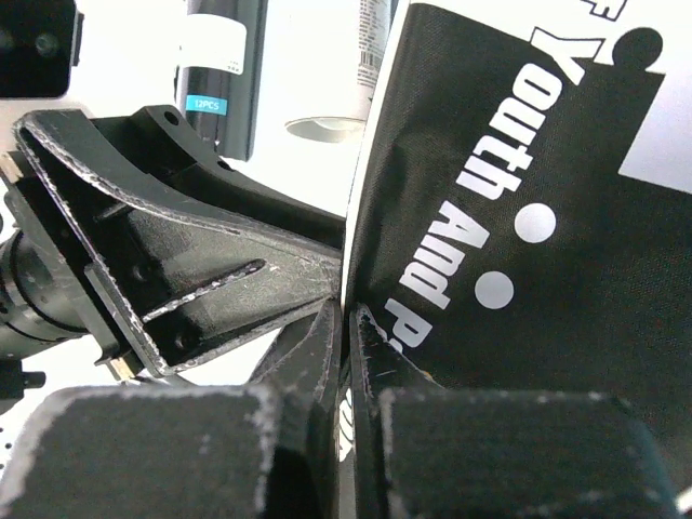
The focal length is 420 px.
The range from the camera to the point at (336, 124) is 10.6 inches.
The range from the camera to the point at (220, 182) is 7.0 inches.
The range from the camera to the point at (563, 386) is 5.8 inches.
The range from the camera to the point at (369, 150) is 5.5 inches.
